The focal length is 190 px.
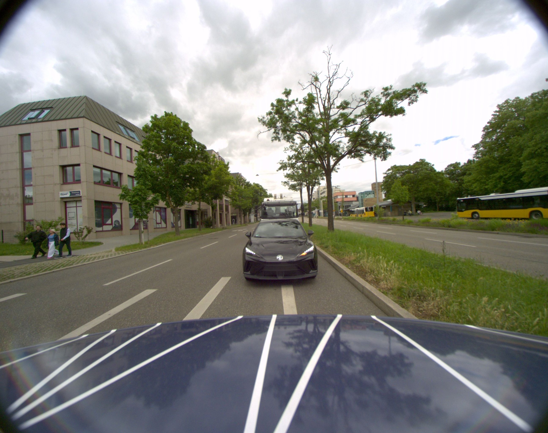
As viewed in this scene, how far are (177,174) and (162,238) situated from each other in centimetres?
587

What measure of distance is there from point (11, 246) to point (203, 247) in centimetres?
1544

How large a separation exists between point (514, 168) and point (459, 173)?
40.4 metres

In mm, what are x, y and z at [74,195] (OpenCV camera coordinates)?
(-18123, -2047, 17354)

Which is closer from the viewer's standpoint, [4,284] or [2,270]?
[4,284]

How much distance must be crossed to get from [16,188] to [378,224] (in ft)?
136

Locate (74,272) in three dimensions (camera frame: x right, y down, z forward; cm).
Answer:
(-716, 192, 687)

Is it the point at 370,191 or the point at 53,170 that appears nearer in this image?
the point at 53,170

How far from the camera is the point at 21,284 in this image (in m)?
5.53

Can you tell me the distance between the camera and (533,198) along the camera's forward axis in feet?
59.5

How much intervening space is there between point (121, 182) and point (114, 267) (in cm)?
1831

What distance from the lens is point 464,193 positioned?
5409 centimetres

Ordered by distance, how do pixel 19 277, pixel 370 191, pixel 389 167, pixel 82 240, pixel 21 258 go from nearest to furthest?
pixel 19 277
pixel 21 258
pixel 82 240
pixel 389 167
pixel 370 191

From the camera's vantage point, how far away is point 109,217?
1965 cm

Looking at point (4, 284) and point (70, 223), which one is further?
point (70, 223)

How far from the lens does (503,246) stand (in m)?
8.80

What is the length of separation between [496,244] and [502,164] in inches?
1020

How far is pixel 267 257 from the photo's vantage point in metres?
4.33

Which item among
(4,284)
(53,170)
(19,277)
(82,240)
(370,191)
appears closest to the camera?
(4,284)

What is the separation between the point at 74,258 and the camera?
1038 cm

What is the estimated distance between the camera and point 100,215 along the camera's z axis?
18.8m

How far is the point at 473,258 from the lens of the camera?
666cm

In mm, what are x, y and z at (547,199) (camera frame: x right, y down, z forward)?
(24198, -1707, 17084)
